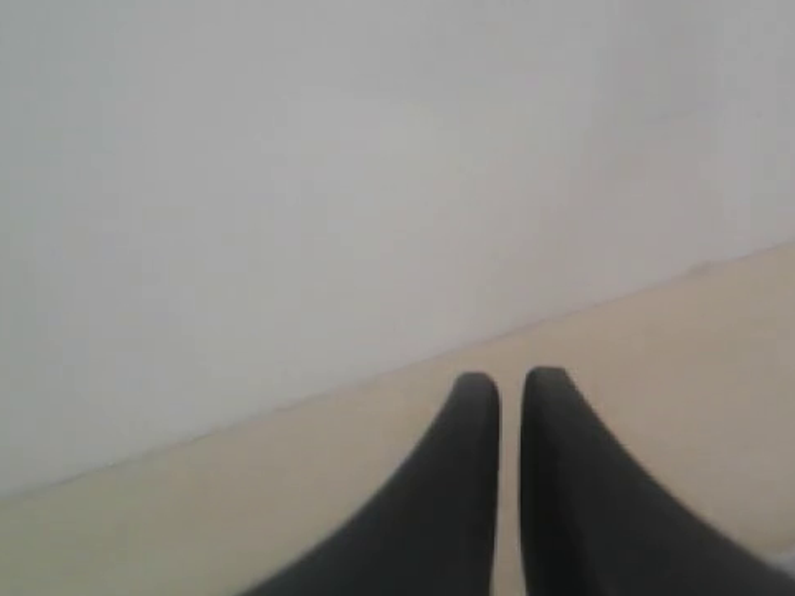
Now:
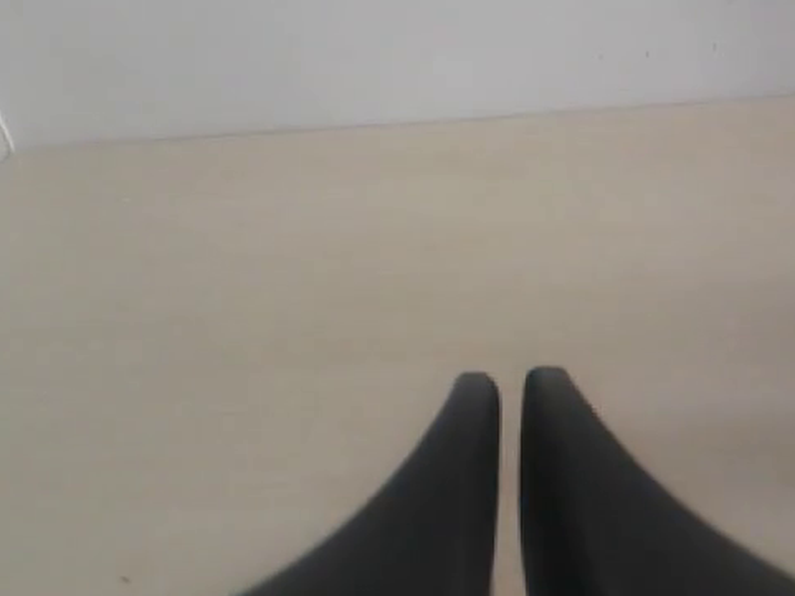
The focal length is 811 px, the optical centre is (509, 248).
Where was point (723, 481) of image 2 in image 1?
out of view
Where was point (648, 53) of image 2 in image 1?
[391, 324]
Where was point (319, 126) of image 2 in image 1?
[28, 493]
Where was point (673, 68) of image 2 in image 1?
[419, 332]
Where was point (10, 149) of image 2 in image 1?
out of view
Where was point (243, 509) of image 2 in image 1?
out of view
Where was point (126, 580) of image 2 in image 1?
out of view
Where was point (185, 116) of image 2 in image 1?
out of view
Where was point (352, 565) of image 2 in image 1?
on the gripper
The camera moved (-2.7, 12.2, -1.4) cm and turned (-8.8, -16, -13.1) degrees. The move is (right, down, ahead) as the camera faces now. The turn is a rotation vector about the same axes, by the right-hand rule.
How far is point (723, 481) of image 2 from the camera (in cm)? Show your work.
In image 1: out of view, so can't triangulate
Depth ~ 34.5 cm
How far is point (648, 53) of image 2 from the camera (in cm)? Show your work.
In image 1: (391, 324)
Lens distortion: small
Without the rotation = (391, 324) rotated by (8.8, 16, 13.1) degrees = (618, 197)
Parallax in y = 197 - 53 = 144 px
Pixels from centre = 197 - 248 = -51 px
Depth = (focal length * move down - pixels from centre * move ahead) / parallax = (811 * 12.2 - (-51) * (-1.4)) / 144 = (9894.2 - 71.4) / 144 = 9822.8 / 144 = 68.2 cm
